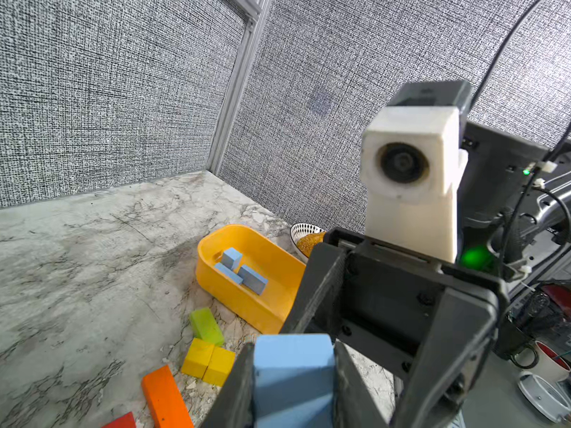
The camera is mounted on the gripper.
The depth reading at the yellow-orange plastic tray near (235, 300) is 0.38 m.
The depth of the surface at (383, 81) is 0.67 m.
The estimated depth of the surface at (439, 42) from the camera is 0.62 m.
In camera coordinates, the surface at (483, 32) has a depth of 0.59 m.
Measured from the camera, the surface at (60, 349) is 0.27 m away.
